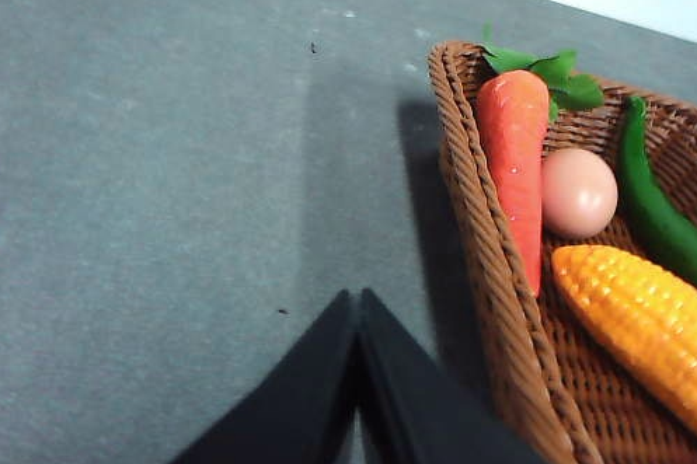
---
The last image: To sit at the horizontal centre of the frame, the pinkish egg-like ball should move left.
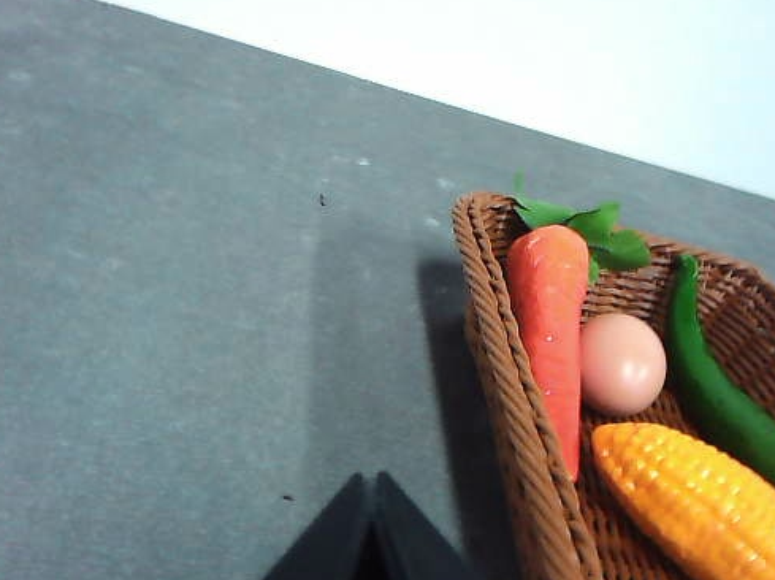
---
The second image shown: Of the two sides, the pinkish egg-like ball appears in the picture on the right.
